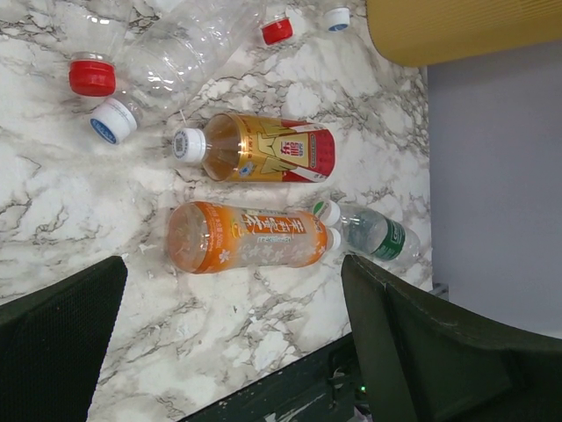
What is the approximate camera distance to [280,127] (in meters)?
0.380

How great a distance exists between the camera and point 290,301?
48.2cm

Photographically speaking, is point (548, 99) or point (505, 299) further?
point (505, 299)

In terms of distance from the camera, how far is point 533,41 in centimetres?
57.0

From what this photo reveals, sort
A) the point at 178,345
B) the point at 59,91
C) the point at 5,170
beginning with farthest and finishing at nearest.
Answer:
1. the point at 178,345
2. the point at 59,91
3. the point at 5,170

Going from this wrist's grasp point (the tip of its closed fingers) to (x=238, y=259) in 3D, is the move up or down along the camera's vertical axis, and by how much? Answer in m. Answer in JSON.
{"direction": "down", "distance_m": 0.024}

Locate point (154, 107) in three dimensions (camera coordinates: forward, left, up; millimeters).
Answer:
(330, 113, 91)

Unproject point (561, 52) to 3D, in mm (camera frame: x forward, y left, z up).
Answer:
(660, -458, 260)

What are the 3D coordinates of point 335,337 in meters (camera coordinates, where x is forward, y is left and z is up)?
(0.552, -0.077, -0.181)

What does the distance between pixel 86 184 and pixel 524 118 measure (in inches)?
28.56

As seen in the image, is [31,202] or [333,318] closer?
[31,202]

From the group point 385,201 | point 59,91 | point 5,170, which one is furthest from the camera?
point 385,201

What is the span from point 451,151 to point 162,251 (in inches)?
25.41

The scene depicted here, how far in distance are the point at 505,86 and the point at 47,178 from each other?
756mm

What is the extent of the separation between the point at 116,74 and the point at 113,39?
0.118ft

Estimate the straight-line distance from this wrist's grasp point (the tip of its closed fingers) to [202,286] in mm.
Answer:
252

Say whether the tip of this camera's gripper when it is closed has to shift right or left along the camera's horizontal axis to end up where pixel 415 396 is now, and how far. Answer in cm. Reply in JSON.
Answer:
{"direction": "right", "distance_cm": 5.1}

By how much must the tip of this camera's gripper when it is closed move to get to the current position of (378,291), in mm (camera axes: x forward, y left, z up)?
(-33, -48, -3)

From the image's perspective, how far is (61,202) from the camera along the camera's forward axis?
286 millimetres

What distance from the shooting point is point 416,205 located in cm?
74.3

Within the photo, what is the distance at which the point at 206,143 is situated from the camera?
0.332 metres

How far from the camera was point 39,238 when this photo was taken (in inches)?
10.81

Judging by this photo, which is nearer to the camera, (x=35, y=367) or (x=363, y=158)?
(x=35, y=367)

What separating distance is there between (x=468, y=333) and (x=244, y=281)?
1.190 ft

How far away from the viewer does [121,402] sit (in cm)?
32.1

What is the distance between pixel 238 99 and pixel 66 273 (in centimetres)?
24.8

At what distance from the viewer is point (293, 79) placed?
48.5 cm
